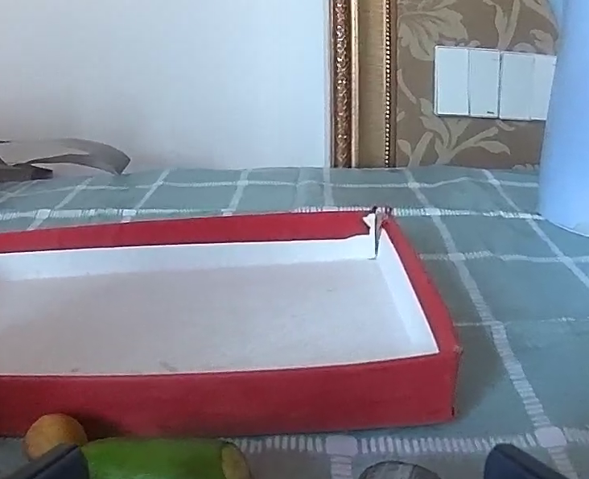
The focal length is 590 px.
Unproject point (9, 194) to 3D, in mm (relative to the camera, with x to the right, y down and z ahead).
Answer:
(-325, -57, 633)

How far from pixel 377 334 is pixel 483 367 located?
5.9cm

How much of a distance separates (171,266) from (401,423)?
21.6 centimetres

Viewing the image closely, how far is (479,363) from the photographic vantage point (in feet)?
0.966

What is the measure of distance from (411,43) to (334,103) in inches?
4.99

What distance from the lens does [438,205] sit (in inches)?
21.80

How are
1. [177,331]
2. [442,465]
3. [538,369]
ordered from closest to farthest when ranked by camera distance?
1. [442,465]
2. [538,369]
3. [177,331]

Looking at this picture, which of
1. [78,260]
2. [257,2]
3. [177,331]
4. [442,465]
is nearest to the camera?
[442,465]

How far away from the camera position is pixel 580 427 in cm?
23.9

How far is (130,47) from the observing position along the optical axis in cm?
81.8

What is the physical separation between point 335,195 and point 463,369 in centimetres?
32.4

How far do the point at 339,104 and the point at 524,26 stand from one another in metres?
0.271

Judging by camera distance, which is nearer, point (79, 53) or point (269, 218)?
point (269, 218)

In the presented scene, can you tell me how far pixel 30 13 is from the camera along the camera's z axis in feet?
2.619

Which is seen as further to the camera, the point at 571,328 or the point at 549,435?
the point at 571,328

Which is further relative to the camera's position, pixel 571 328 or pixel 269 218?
pixel 269 218

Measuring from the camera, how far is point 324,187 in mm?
611

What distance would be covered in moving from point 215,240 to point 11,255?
5.88 inches

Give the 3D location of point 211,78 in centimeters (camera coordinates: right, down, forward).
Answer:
(-11.7, -23.1, 83.3)

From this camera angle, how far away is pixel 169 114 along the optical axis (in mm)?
848

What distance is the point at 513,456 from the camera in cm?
11.3

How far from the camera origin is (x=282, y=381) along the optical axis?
225 mm

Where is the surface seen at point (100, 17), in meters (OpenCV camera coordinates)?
(-0.278, -0.329, 0.804)
